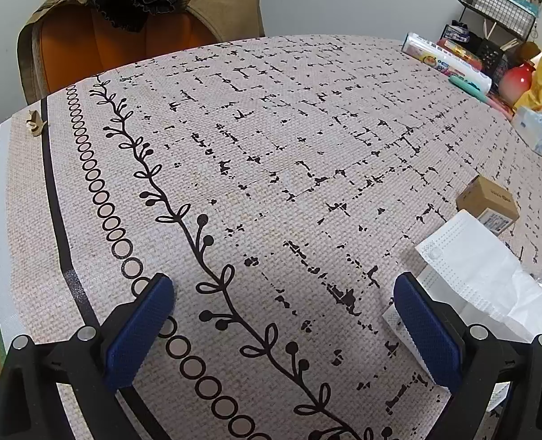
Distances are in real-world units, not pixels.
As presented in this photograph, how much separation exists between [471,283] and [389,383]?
0.065m

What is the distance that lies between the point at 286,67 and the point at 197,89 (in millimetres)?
112

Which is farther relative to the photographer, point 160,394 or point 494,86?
point 494,86

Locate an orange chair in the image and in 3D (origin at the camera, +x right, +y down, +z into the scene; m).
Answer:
[117,47], at (-0.346, -0.371, 0.449)

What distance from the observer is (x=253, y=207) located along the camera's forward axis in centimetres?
15.4

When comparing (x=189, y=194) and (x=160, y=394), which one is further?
(x=189, y=194)

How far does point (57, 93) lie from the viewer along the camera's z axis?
0.190 metres

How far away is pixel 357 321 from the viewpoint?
0.125 m

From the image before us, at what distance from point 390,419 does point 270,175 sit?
15.5cm

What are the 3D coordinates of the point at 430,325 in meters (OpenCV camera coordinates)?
(0.054, 0.038, 0.079)

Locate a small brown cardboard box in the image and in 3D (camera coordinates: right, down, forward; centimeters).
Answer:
[487, 204], at (15.6, -0.8, 15.4)

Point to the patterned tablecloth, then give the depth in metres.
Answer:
(283, 145), 0.190 metres

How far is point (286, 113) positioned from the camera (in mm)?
210

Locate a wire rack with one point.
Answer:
(498,6)

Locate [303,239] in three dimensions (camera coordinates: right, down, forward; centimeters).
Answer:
(1.7, 1.1, 14.7)

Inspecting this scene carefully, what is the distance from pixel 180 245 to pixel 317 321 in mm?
76

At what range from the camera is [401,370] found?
0.111 m

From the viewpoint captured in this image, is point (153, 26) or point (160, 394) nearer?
point (160, 394)

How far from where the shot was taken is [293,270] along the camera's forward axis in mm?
136

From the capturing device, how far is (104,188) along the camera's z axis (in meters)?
0.143

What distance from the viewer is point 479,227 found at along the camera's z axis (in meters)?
0.132
